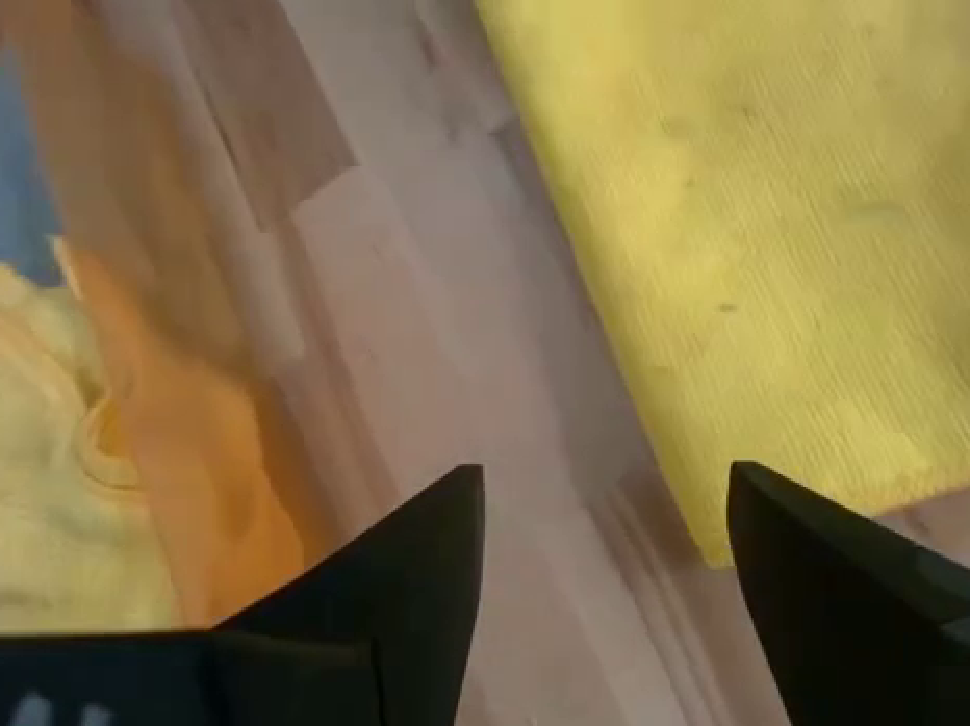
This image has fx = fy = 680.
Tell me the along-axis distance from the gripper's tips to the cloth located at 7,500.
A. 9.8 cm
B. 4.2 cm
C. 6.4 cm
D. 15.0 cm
C

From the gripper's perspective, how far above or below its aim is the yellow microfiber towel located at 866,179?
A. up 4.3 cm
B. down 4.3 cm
A

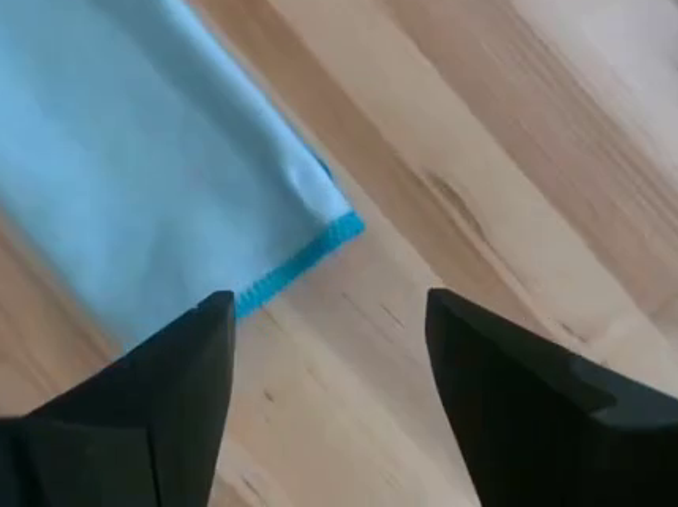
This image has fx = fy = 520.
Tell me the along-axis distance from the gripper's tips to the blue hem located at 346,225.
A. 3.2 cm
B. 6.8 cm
B

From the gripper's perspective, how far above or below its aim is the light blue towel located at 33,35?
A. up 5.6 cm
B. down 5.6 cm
A

